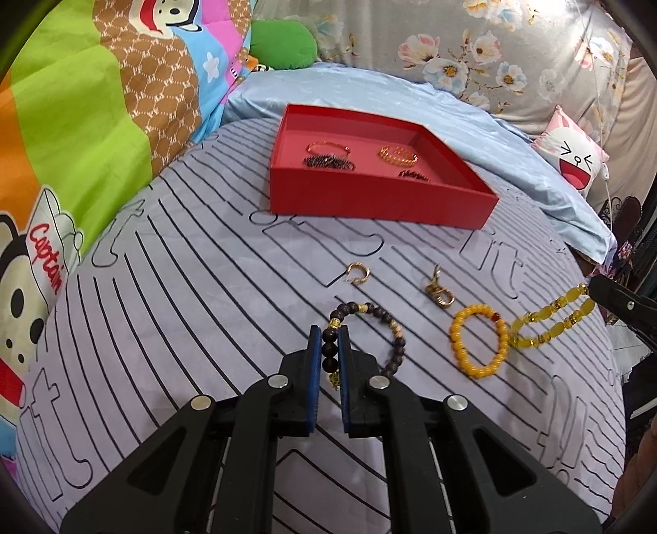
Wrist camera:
What distance separates the point at (310, 176) from the point at (125, 372) in cm? Leave out the unit.
20.2
How far does the camera sit from the point at (387, 281) in cm? Leave out the unit.
19.4
Estimate how far the point at (301, 191) lies from the red tray located at (382, 201) in the physical scene. Give it in cm. Leave out the unit.
7.4
